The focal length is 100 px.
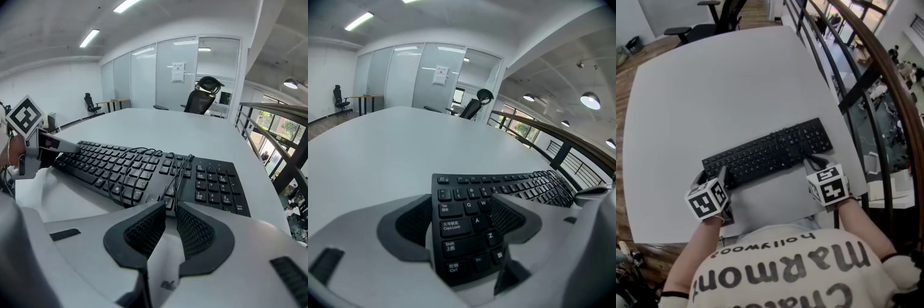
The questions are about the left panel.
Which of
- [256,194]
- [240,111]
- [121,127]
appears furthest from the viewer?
[240,111]

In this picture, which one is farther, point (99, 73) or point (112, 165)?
point (99, 73)

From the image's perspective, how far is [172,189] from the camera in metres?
0.128

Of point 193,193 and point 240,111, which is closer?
point 193,193

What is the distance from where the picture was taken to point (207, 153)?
242 mm

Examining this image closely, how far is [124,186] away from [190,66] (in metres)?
2.547

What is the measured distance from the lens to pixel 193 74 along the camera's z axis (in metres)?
1.667

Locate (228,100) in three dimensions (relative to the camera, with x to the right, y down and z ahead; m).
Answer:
(2.408, -1.824, 2.463)

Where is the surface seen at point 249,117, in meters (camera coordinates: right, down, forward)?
(1.294, -0.522, 0.934)

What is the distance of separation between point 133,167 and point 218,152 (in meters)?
0.230

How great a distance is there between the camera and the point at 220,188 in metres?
0.118

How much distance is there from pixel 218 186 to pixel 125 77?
3.809 meters

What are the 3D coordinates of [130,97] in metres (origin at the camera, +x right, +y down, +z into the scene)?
(-0.813, -1.839, 2.990)

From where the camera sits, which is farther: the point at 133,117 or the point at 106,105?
the point at 106,105

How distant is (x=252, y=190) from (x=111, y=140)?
407 mm

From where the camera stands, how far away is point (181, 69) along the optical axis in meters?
1.741

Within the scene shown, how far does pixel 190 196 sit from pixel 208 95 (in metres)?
1.069

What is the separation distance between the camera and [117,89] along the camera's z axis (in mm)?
3233

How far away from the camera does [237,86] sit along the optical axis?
1224 millimetres

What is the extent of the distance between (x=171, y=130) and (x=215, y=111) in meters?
4.025

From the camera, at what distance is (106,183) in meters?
0.150

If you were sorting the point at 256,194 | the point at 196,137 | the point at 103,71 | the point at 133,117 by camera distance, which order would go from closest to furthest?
1. the point at 256,194
2. the point at 196,137
3. the point at 133,117
4. the point at 103,71

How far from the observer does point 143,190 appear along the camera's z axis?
13.5 centimetres
